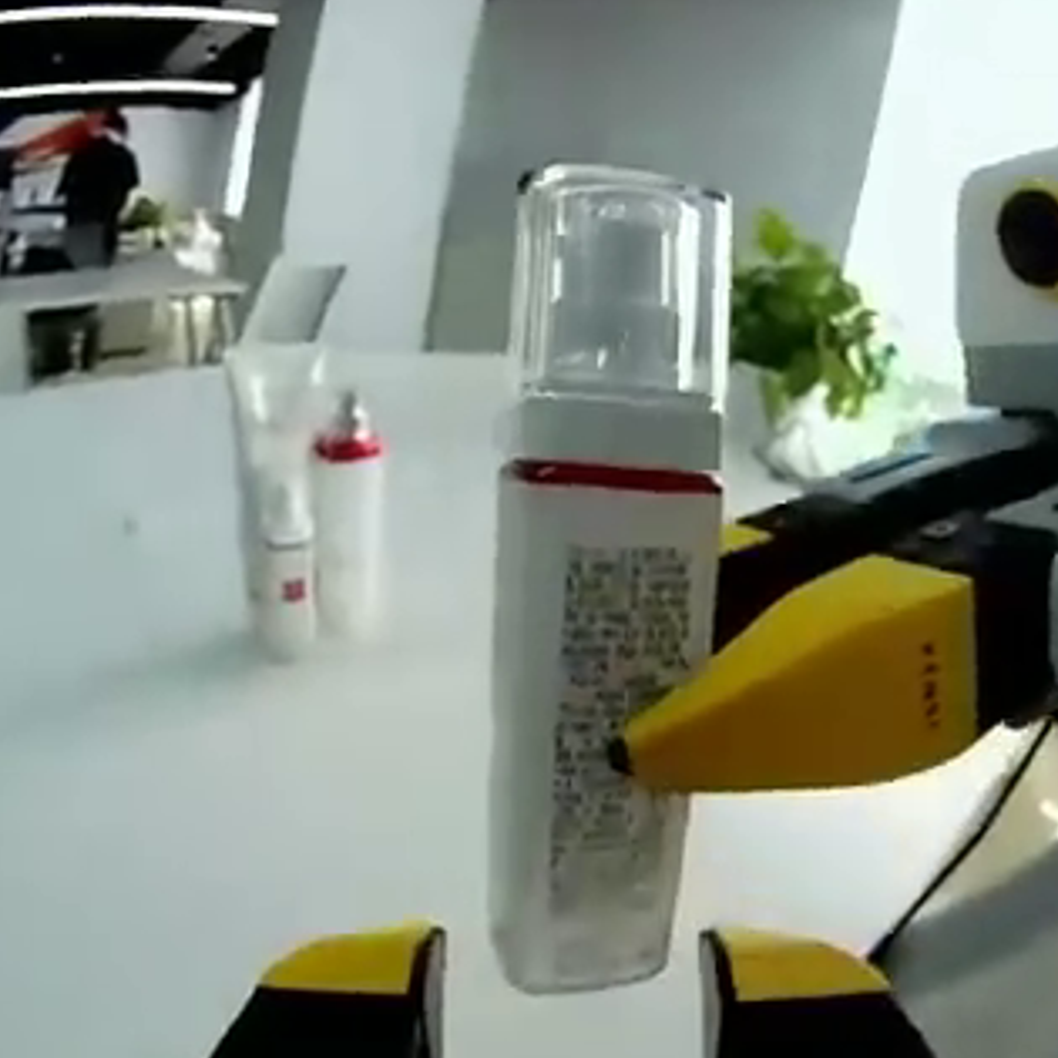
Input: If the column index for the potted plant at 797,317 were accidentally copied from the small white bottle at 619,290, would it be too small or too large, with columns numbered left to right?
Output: Too small
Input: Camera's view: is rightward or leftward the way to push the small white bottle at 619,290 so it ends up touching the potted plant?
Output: Rightward
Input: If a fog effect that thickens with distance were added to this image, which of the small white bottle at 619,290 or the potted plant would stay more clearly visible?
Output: The small white bottle
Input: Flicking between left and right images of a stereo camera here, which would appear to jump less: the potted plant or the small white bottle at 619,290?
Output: The potted plant
